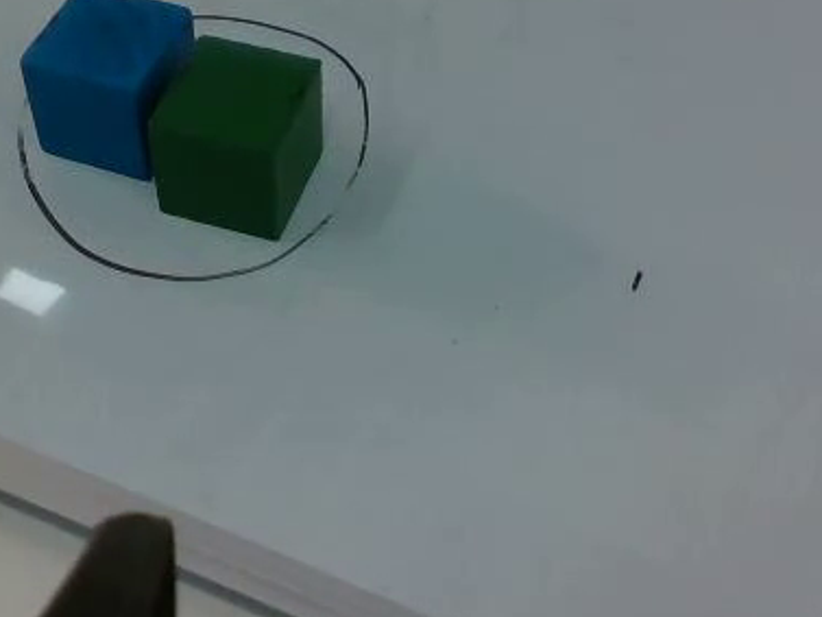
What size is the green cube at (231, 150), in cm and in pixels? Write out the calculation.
Real size ~ 6.7 cm
Opposite edges: (216, 222), (255, 46)
Size in the image = sqrt((255 - 216)**2 + (222 - 46)**2) = 180 px
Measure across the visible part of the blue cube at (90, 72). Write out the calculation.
Real size ~ 5.3 cm
Opposite edges: (25, 54), (159, 92)
Size in the image = sqrt((159 - 25)**2 + (92 - 54)**2) = 139 px
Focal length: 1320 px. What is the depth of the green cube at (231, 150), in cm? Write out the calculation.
Distance = focal length * real size / size in the image = 1320 * 6.7 / 180 = 49.1 cm
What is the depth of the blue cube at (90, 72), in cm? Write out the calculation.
Distance = focal length * real size / size in the image = 1320 * 5.3 / 139 = 50.3 cm
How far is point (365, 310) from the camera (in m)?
0.47
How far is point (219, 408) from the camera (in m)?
0.45
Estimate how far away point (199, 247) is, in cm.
50.0
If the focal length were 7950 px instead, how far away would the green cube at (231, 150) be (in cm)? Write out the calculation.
Distance = focal length * real size / size in the image = 7950 * 6.7 / 180 = 295.9 cm
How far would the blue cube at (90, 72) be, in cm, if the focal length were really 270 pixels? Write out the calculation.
Distance = focal length * real size / size in the image = 270 * 5.3 / 139 = 10.3 cm
